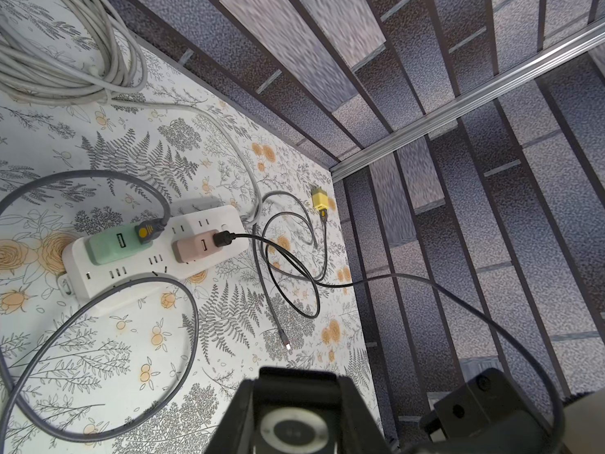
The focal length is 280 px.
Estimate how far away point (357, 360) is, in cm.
65.6
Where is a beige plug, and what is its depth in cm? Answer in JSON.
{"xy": [196, 247], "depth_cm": 31.6}
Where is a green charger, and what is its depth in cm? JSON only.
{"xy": [114, 243], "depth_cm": 24.5}
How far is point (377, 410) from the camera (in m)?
0.665
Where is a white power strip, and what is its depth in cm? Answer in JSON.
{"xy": [92, 279], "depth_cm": 26.4}
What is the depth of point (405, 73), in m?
0.627
